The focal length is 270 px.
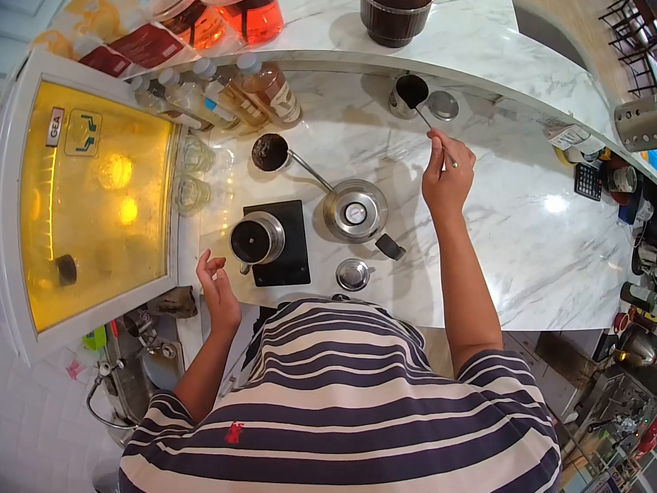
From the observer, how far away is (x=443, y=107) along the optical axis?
0.531 metres

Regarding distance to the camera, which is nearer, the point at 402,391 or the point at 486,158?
the point at 402,391

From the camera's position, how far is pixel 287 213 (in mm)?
562

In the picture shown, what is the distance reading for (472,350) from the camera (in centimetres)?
35.8

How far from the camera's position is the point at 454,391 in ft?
0.801

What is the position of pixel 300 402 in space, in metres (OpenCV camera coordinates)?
(-0.028, 0.148, 0.228)

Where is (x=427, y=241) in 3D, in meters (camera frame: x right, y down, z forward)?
(0.217, -0.011, 0.568)

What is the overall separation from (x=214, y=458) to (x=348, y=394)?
5.70 inches

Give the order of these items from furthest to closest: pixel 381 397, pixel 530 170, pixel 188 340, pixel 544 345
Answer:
pixel 544 345 → pixel 188 340 → pixel 530 170 → pixel 381 397

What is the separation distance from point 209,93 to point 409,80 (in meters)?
0.378

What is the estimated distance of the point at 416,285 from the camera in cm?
58.6

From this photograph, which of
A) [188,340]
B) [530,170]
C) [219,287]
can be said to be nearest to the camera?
[219,287]

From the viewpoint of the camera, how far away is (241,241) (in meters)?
0.453

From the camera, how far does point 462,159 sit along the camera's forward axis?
34.9 centimetres

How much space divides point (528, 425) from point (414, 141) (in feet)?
1.808

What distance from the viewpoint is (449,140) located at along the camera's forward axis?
0.342 m

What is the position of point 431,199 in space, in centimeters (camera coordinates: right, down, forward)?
(15.3, -7.1, 38.1)

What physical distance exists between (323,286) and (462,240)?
32.5 centimetres

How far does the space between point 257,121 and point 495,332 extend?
618 millimetres

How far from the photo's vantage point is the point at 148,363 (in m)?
0.891

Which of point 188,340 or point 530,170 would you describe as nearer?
point 530,170

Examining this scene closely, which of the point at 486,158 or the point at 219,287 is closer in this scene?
the point at 219,287

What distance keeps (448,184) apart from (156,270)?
61.4 centimetres
